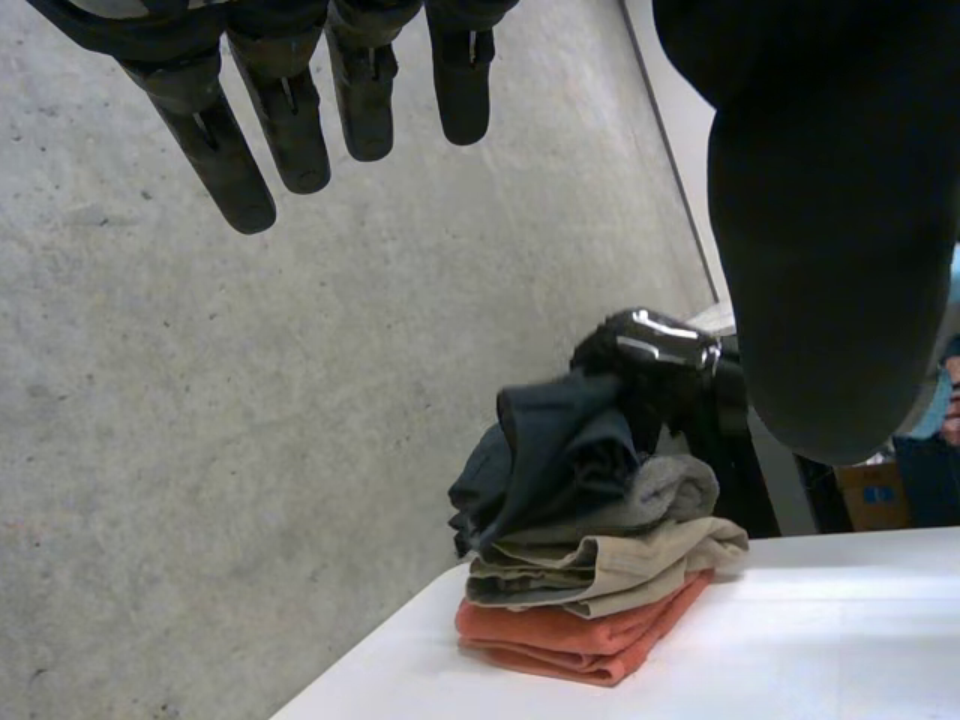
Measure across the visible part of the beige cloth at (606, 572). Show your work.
Real span ~ 27.5 cm
Endpoints: (467, 590), (741, 556)
Span in pixels = sqrt((741 - 467)**2 + (590 - 556)**2) = 276 px
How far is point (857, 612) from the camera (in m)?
0.478
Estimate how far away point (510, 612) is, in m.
0.557
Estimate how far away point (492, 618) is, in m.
0.569
